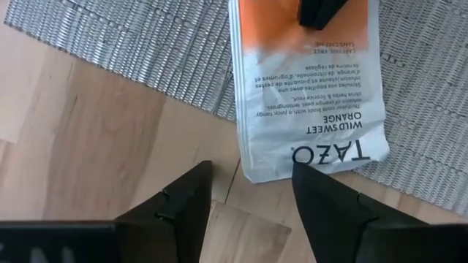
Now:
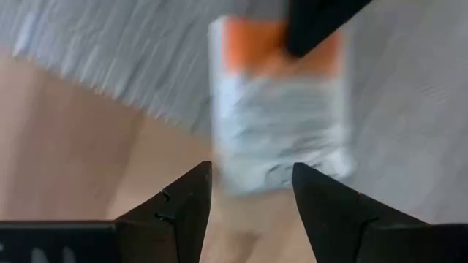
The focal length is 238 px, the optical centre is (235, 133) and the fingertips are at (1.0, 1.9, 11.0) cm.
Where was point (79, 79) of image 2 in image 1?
[108, 65]
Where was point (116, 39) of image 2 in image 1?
[142, 24]
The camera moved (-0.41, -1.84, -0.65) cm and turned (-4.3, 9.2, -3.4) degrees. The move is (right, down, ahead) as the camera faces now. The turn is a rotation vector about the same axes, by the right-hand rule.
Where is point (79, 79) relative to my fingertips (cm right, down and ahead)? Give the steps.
In image 1: (108, 65)
Lens distortion: small
With the camera's turn undone = (108, 65) rotated by (4.3, -9.2, 3.4) degrees = (55, 27)
Parallax in y = 27 - 79 = -52 px
Pixels from centre = 27 - 133 = -106 px
Depth = (focal length × move down - pixels from centre × move ahead) / parallax = (238 × (-1.84) - (-106) × (-0.65)) / (-52) = (-437.92 - 68.9) / (-52) = -506.82 / (-52) = 9.7 cm
Right of the camera = (x - centre x) × depth / focal length = (79 - 235) × 9.7 / 238 = -6.4 cm
Down from the camera = (y - centre y) × depth / focal length = (79 - 133) × 9.7 / 238 = -2.2 cm
From the fingertips = (right, down, depth) - fingertips = (-6.4, -2.2, 9.7) - (1.0, 1.9, 11.0) = (-7.4, -4.1, -1.3) cm
Would the fingertips close on that exact spot? no
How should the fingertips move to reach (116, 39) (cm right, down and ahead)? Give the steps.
In image 1: (142, 24)
Lens distortion: small
With the camera's turn undone = (142, 24) rotated by (4.3, -9.2, 3.4) degrees = (98, -16)
Parallax in y = -16 - 39 = -55 px
Pixels from centre = -16 - 133 = -149 px
Depth = (focal length × move down - pixels from centre × move ahead) / parallax = (238 × (-1.84) - (-149) × (-0.65)) / (-55) = (-437.92 - 96.85) / (-55) = -534.77 / (-55) = 9.7 cm
Right of the camera = (x - centre x) × depth / focal length = (116 - 235) × 9.7 / 238 = -4.8 cm
Down from the camera = (y - centre y) × depth / focal length = (39 - 133) × 9.7 / 238 = -3.8 cm
From the fingertips = (right, down, depth) - fingertips = (-4.8, -3.8, 9.7) - (1.0, 1.9, 11.0) = (-5.8, -5.7, -1.3) cm
Would the fingertips close on that exact spot? no
